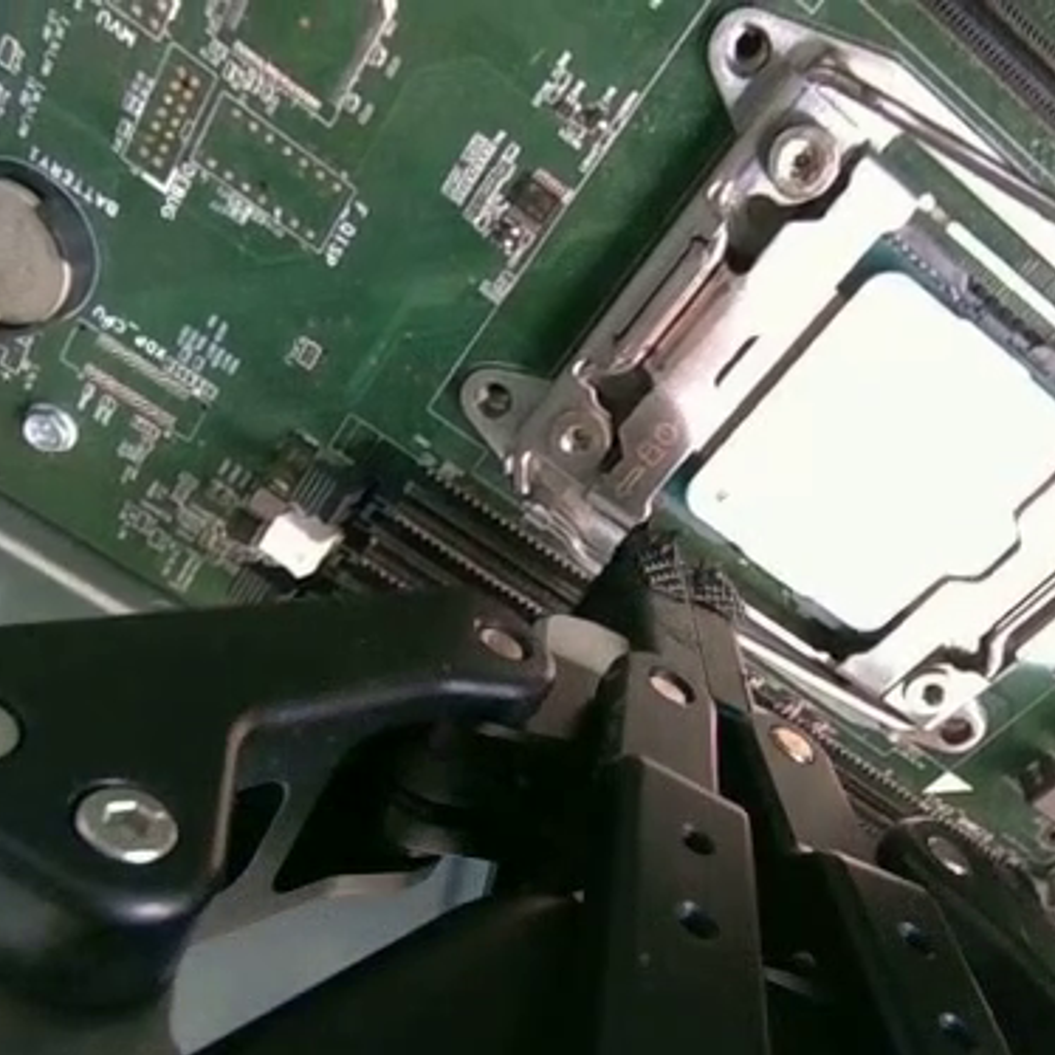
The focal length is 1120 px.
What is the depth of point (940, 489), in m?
0.156
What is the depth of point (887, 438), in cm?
15.2
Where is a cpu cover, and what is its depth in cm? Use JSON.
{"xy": [887, 469], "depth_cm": 15.4}
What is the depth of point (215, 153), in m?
0.146
